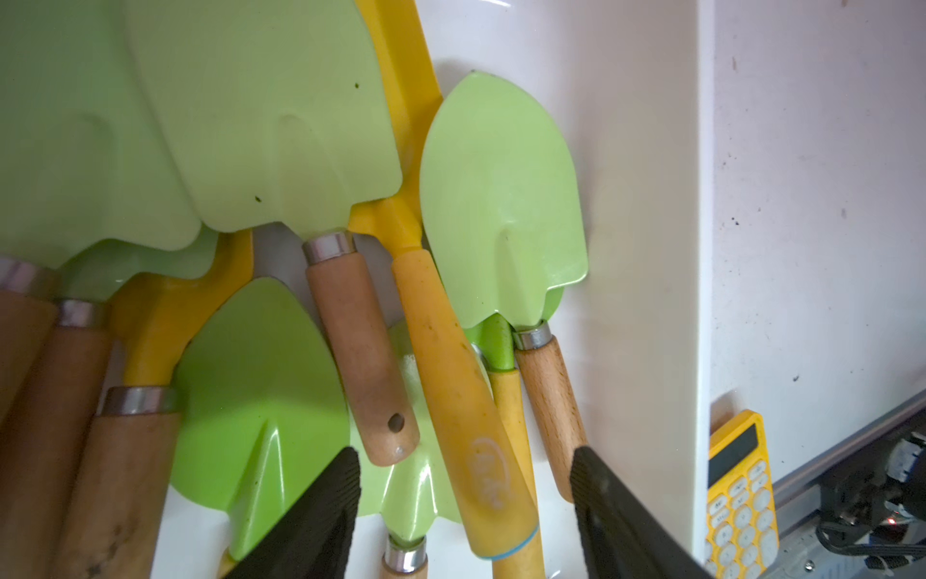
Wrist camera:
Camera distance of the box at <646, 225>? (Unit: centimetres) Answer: 12.8 centimetres
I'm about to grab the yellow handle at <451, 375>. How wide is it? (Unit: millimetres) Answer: 22 millimetres
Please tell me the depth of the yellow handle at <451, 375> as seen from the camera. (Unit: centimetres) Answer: 11.1 centimetres
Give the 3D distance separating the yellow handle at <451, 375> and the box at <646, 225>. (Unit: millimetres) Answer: 93 millimetres
